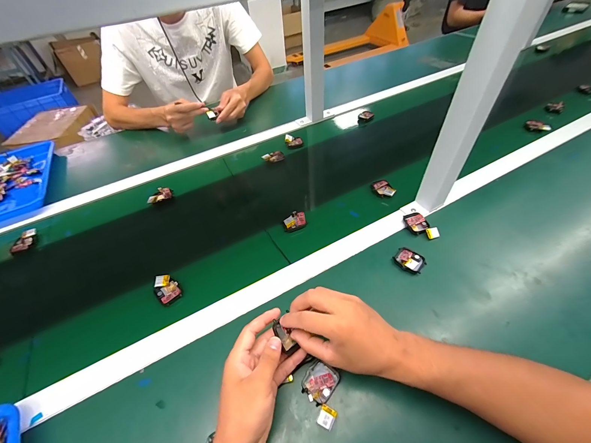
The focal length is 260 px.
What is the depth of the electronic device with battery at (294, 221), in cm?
52.8
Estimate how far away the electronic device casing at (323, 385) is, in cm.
33.4
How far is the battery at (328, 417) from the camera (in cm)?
31.1
